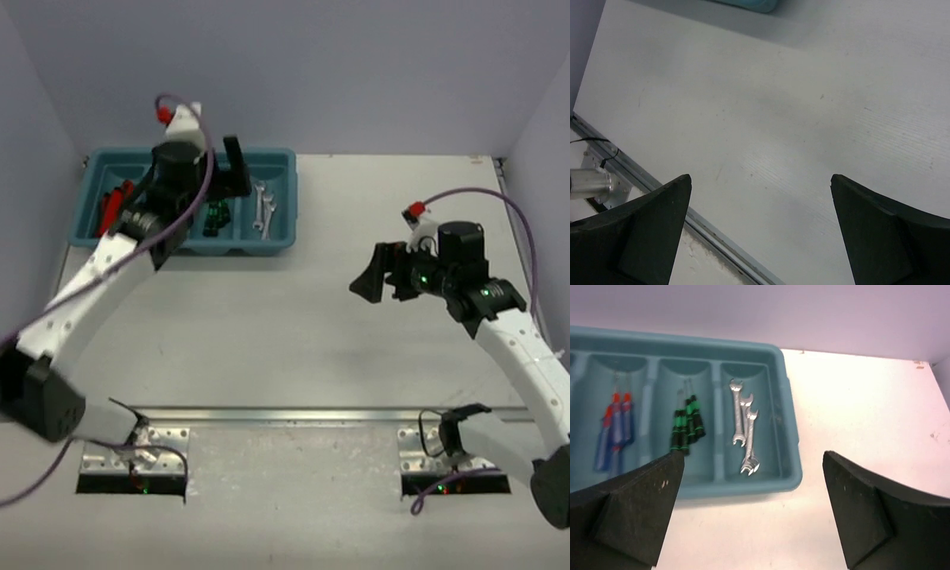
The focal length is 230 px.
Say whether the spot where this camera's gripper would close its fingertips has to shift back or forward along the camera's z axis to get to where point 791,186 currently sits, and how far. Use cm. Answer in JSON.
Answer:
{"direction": "forward", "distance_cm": 19.1}

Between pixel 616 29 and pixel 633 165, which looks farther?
pixel 616 29

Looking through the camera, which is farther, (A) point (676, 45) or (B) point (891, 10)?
(A) point (676, 45)

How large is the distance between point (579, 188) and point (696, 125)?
28.0cm

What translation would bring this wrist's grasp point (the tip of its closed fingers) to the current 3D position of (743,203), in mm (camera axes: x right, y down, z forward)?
(-29, 72, 225)

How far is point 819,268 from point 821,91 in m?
0.243

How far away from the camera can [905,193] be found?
0.274 m

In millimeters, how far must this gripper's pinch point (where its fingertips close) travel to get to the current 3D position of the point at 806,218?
205

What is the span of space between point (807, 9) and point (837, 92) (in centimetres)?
13.8

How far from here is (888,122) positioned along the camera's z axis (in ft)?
0.942

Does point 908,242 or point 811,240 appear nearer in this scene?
point 908,242

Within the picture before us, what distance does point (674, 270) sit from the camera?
429 millimetres

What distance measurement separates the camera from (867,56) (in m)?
0.303

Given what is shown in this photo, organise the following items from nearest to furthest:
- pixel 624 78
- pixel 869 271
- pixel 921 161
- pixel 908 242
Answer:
pixel 908 242
pixel 869 271
pixel 921 161
pixel 624 78

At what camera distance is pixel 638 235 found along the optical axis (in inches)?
3.44

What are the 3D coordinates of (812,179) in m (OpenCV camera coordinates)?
(0.069, 0.050, 0.326)

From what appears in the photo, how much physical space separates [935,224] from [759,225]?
315 mm

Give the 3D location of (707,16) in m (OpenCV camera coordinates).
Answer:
(-0.104, -0.239, 0.432)

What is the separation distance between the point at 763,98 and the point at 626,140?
0.350m

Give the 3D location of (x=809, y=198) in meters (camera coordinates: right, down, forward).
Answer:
(0.065, 0.075, 0.326)

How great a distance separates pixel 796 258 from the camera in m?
0.329

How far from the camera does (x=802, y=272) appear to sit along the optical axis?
325 mm

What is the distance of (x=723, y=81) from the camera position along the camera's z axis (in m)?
0.406

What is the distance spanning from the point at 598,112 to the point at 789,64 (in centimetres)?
51.0

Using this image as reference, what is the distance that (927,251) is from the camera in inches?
2.43

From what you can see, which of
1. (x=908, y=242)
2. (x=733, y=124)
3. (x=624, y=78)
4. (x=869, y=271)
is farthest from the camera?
(x=624, y=78)

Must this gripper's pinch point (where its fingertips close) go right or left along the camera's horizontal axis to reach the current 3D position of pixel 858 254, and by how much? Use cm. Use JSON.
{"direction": "right", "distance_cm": 4.6}
